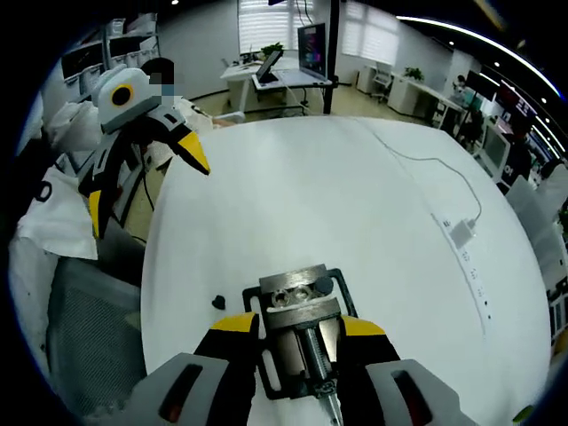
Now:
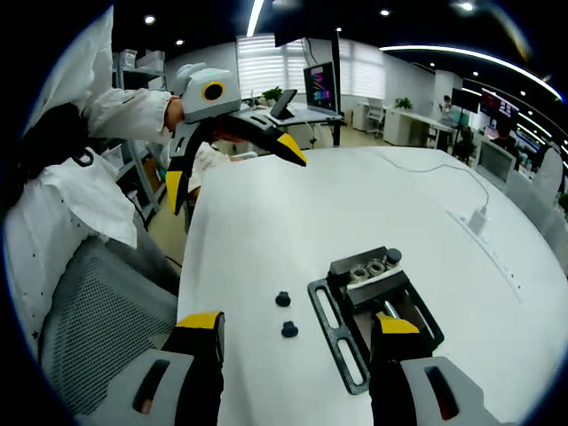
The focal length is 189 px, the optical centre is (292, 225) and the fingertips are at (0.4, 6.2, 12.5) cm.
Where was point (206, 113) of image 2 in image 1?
[122, 119]
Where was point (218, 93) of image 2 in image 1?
[126, 97]
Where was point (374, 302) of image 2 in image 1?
[295, 328]
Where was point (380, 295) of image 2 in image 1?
[301, 323]
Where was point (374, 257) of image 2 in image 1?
[306, 279]
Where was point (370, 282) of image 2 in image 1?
[292, 309]
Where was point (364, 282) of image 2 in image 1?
[286, 307]
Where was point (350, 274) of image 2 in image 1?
[273, 296]
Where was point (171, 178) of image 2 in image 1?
[92, 199]
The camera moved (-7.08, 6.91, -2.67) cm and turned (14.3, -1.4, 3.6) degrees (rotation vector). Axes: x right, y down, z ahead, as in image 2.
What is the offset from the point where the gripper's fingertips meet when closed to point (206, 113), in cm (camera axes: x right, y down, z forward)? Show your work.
Match in image 1: (122, 119)
Lens distortion: too large to triangulate
Estimated depth: about 19.0 cm
Right of the camera: about -11.0 cm
Down from the camera: about -14.4 cm
From the fingertips = (right, down, depth) - fingertips = (-11.0, -14.4, 19.0) - (0.4, 6.2, 12.5) = (-11.4, -20.6, 6.5) cm
Between the fingers? no
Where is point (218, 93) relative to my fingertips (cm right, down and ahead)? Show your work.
Match in image 1: (126, 97)
Lens distortion: too large to triangulate
Estimated depth: about 17.3 cm
Right of the camera: about -8.9 cm
Down from the camera: about -16.0 cm
From the fingertips = (right, down, depth) - fingertips = (-8.9, -16.0, 17.3) - (0.4, 6.2, 12.5) = (-9.3, -22.2, 4.8) cm
Between the fingers? no
